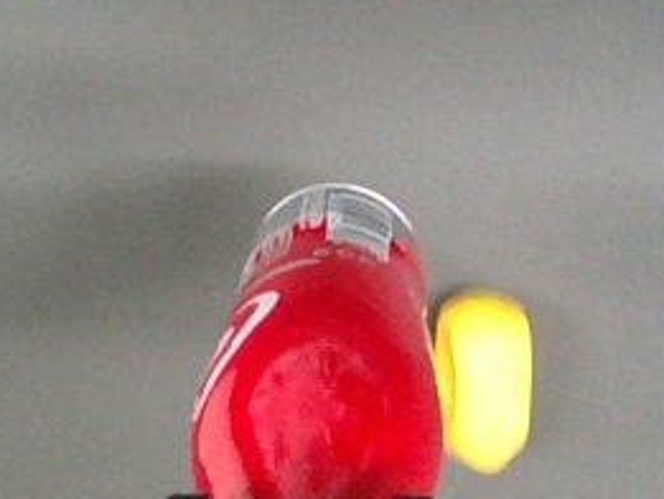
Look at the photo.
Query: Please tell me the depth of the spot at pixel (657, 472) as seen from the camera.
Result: 19.4 inches
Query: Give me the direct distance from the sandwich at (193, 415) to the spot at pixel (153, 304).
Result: no sandwich in view
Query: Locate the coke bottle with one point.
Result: (316, 395)
